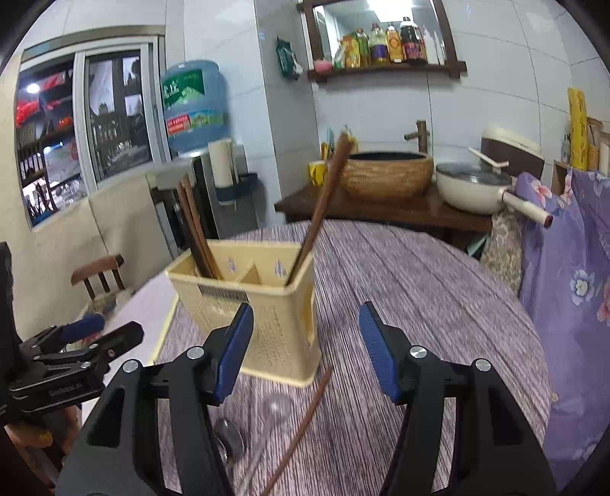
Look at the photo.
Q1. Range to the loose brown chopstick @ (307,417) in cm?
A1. 20.0 cm

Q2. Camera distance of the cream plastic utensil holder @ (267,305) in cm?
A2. 17.6 cm

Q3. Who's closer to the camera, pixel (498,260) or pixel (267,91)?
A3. pixel (498,260)

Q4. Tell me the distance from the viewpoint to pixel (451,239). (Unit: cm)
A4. 65.1 cm

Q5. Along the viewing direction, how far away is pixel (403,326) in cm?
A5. 29.8 cm

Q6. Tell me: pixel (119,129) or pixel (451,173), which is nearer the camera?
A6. pixel (451,173)

